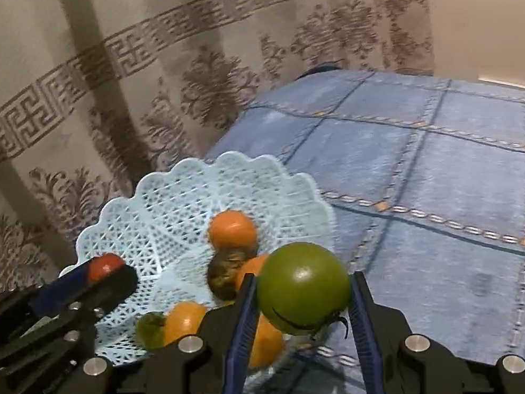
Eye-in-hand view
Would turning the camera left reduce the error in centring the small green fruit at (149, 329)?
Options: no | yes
yes
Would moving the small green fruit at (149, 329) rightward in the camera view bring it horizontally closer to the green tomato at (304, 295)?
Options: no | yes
yes
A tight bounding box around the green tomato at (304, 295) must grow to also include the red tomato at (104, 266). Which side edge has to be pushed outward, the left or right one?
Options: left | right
left
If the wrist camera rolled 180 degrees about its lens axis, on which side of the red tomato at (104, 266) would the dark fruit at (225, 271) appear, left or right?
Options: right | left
left
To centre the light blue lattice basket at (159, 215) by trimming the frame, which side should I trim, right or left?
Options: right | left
right
